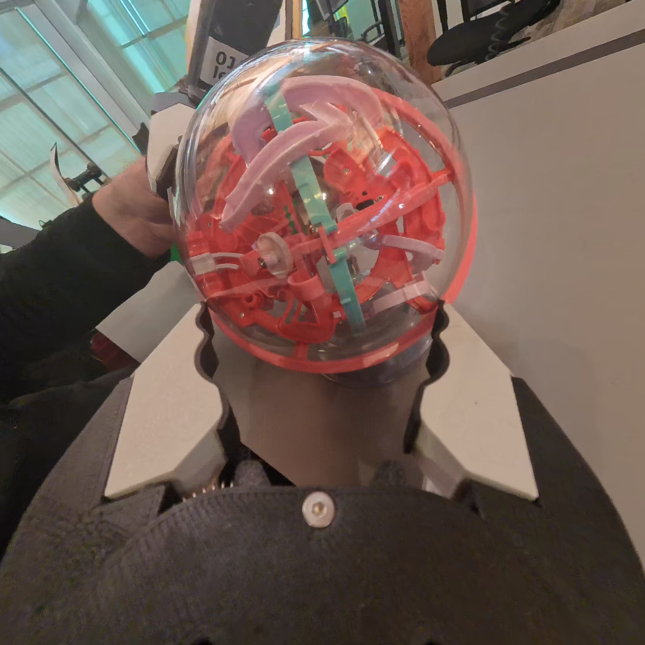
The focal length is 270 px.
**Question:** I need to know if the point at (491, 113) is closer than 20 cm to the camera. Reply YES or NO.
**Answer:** NO

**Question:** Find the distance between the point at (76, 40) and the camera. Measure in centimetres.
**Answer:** About 372.3 cm from the camera.

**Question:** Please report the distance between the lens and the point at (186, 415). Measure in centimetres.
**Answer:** Depth: 7.1 cm.

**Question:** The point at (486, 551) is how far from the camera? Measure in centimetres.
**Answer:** The camera is 4.5 cm from the point at (486, 551).

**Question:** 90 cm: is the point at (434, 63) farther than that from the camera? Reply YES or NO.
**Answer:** YES

